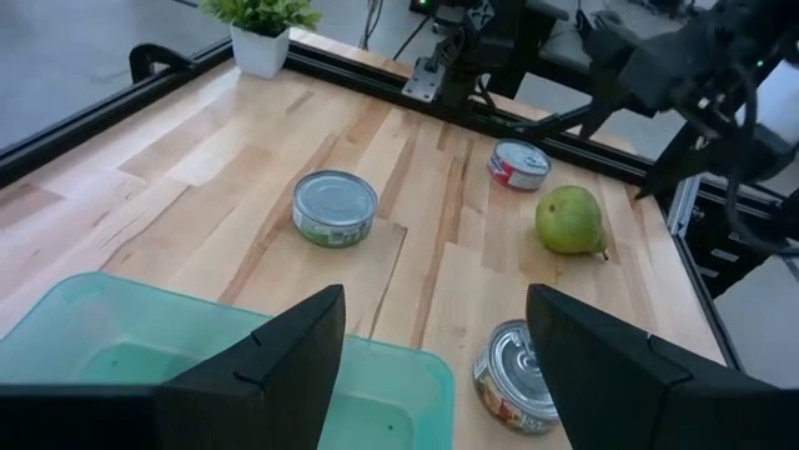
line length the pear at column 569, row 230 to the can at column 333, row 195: 10 inches
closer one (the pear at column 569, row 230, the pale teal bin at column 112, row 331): The pale teal bin
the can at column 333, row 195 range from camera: 16 inches
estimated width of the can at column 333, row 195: 3 inches
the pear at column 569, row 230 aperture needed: 3 inches
